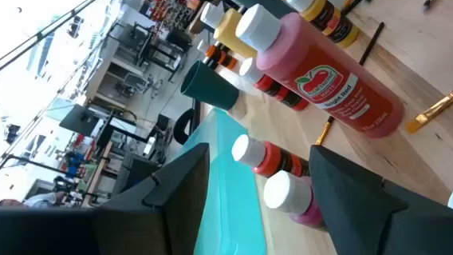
Which way should a virtual pan shift the view, right or left, so that the pink bottle at (303, 61) drifts toward the centre? right
Which is safer from a crop that removes the top part of the photo, the red bottle at (269, 159) or the pink bottle at (303, 61)? the red bottle
With y pointing up, when moving the mouse from the pink bottle at (303, 61) to the red bottle at (269, 159), is the vertical offset negative or positive? negative
